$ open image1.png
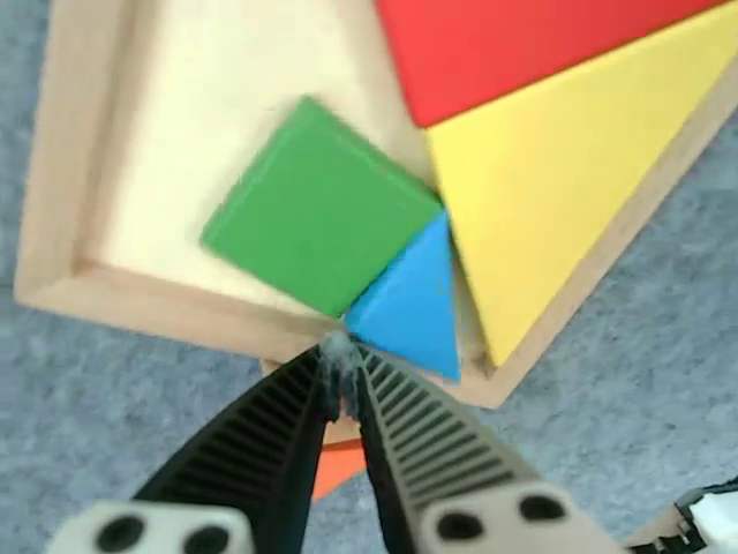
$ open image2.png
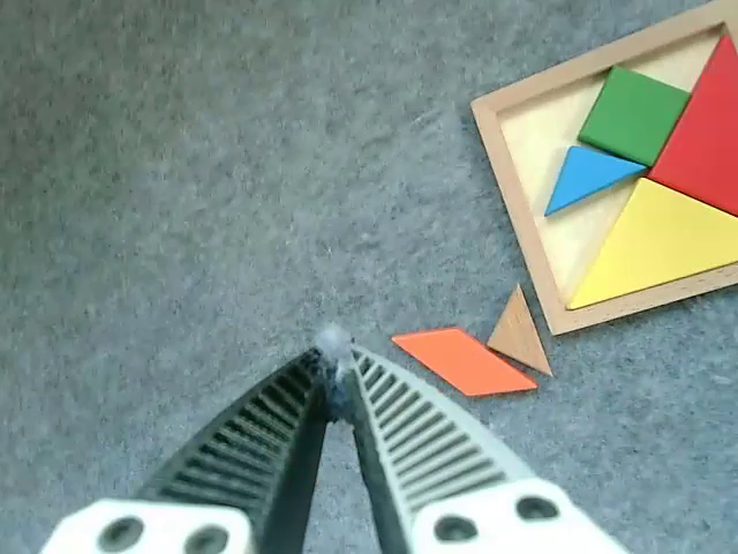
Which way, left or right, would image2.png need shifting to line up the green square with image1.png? left
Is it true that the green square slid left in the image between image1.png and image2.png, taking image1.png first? no
